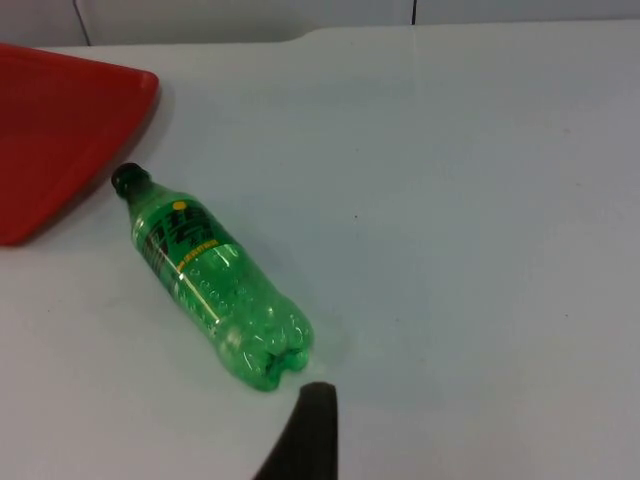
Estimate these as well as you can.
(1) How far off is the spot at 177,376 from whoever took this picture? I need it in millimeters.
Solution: 440 millimeters
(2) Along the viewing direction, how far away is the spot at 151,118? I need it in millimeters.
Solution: 633 millimeters
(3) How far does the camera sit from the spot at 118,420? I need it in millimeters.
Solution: 421 millimeters
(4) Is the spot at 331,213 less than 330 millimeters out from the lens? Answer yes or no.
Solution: no
